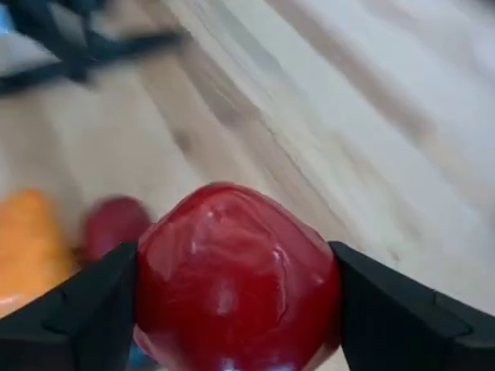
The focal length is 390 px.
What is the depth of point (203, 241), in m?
0.091
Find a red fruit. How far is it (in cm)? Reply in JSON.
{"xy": [239, 295], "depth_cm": 8.5}
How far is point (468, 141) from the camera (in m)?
0.321
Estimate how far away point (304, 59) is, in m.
0.379
